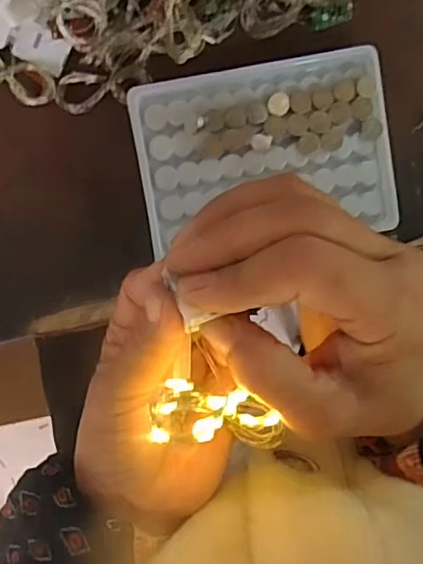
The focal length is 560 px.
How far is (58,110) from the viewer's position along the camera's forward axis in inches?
12.38

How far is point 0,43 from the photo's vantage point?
0.967ft

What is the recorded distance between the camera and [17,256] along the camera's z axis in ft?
1.03

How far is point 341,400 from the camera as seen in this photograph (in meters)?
0.21

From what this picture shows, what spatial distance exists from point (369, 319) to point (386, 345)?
0.046ft

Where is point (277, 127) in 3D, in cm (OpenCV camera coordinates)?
(3.3, -7.8, 30.4)

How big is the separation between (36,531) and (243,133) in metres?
0.22

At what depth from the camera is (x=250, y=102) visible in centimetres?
30.5

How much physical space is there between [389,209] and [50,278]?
0.19m

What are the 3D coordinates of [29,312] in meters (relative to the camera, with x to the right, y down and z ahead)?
(-0.103, 0.018, 0.311)

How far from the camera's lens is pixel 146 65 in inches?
12.41

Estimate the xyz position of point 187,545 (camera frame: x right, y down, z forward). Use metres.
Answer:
(-0.010, 0.113, 0.228)

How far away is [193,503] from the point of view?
0.803ft

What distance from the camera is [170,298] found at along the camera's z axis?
210mm

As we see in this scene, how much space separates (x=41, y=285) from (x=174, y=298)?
131 mm

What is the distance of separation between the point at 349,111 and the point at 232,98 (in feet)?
0.20

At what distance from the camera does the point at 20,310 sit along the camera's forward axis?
12.26 inches
